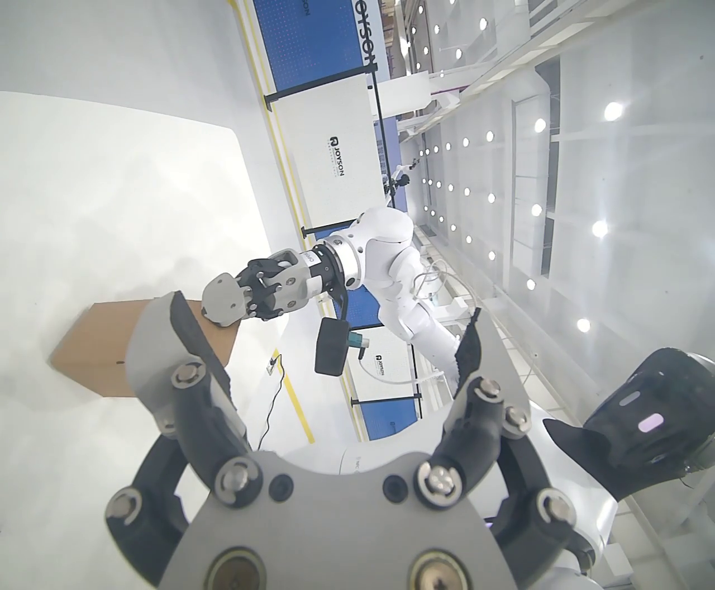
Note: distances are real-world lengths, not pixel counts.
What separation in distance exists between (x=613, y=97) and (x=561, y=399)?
4679 mm

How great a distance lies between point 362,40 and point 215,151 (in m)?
2.88

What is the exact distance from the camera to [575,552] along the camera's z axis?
1.091ft

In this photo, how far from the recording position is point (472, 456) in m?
0.07

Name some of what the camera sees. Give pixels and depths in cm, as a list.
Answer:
- carton (100, 357): 24.2 cm

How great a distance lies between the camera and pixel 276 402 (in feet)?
6.62

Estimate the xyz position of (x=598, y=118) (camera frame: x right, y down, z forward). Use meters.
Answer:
(3.602, -2.549, 3.392)

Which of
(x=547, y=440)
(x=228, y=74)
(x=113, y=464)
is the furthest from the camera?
(x=228, y=74)

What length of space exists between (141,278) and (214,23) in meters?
2.61

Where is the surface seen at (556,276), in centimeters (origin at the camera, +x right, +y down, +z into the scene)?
(382.3, -42.2, 459.8)

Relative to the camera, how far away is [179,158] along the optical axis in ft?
1.58

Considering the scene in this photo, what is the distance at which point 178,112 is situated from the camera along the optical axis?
4.533ft

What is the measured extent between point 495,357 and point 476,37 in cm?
701.2

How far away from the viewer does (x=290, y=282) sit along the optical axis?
0.29 metres

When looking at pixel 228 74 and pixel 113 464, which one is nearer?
pixel 113 464

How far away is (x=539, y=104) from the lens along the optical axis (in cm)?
428.8

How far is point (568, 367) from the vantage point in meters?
4.42

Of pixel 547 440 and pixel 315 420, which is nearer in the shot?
pixel 547 440
